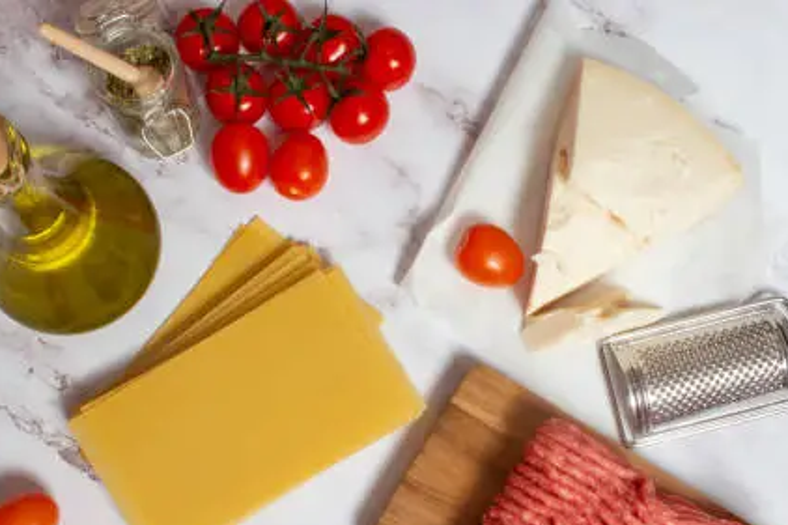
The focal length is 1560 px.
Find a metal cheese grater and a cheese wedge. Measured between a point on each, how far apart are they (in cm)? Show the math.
Metal cheese grater: at (710, 370), depth ≈ 83.0 cm
Cheese wedge: at (624, 178), depth ≈ 81.4 cm
Offset in the image plane ≈ 11.1 cm
Depth offset = 83.0 - 81.4 = 1.6 cm
Distance = √(offset in the image plane² + depth offset²) = √(11.1² + 1.6²) = 11.2 cm
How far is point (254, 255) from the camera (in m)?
0.84
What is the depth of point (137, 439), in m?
0.82
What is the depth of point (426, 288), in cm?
84.7
